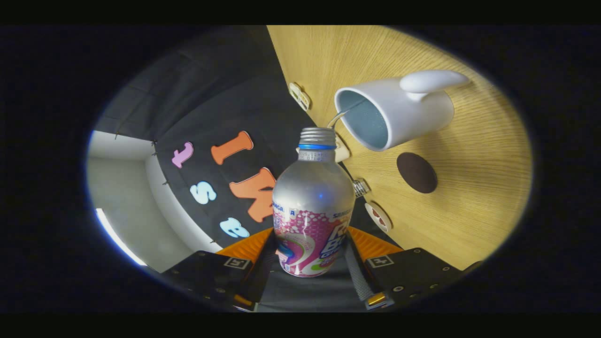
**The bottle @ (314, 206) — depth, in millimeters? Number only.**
94

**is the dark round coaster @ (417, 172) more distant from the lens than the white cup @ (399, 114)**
yes

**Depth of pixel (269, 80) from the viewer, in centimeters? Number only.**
66.4

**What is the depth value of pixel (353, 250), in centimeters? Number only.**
9.8

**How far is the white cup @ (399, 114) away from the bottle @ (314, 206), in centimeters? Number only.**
9.6

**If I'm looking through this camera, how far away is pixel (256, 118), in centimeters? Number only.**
73.3

